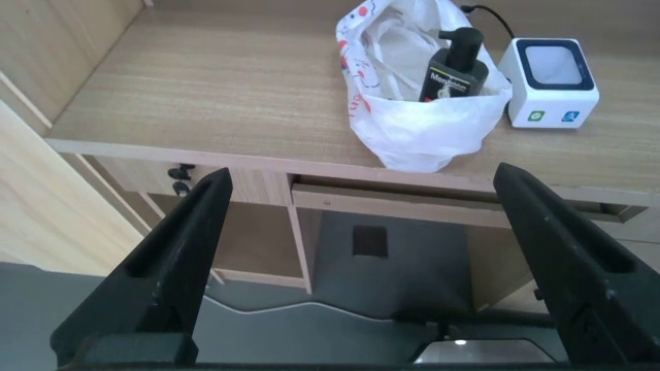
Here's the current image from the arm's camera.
Tell which is farther away: the bag seen at (414, 113) or the spot at (62, 299).
the spot at (62, 299)
How much distance separates the camera from the spot at (160, 67)?
roughly 518 mm
What depth would a depth sensor at the camera report for the spot at (259, 212)?
roughly 1051 mm
distance camera the spot at (407, 100)
roughly 483 mm
What distance is the spot at (35, 312) from the camera at?
roughly 1020 mm
Tell me the distance from the viewpoint to the spot at (250, 87).
roughly 497 mm
distance from camera to the spot at (615, 229)?
roughly 519 mm
